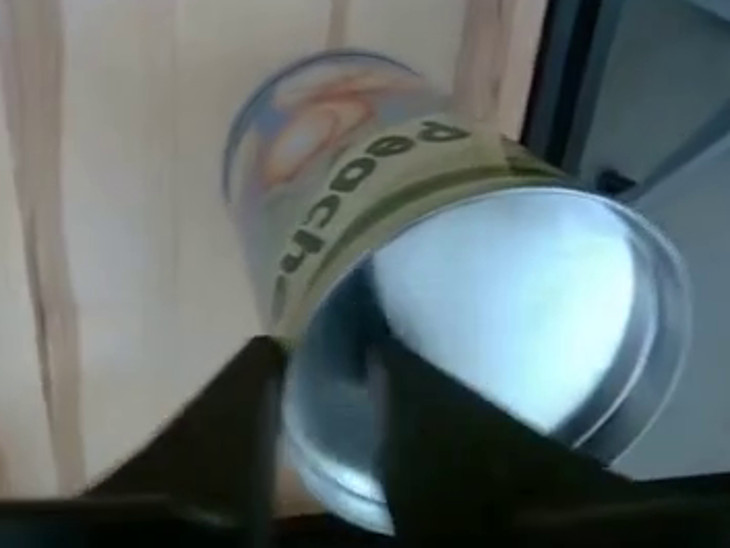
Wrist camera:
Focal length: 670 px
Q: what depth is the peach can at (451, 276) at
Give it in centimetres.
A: 11.0 centimetres
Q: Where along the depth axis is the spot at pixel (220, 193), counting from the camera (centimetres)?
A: 18.1 centimetres
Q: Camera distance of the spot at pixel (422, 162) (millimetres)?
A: 105 millimetres
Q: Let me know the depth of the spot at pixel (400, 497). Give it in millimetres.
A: 86 millimetres
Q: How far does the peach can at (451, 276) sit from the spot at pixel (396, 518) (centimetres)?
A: 3.9 centimetres
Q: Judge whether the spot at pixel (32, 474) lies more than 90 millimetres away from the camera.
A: yep
